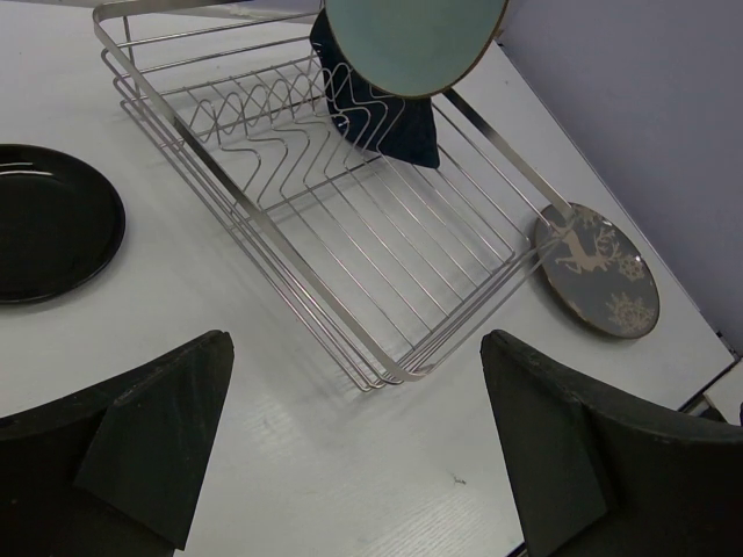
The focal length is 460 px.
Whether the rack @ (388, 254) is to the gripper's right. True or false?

True

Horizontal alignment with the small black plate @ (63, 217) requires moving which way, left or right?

Hmm, left.

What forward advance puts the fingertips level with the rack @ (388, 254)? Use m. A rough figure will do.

Approximately 0.26 m.

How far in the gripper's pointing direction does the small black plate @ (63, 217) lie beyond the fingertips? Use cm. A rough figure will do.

20 cm along the approach axis.

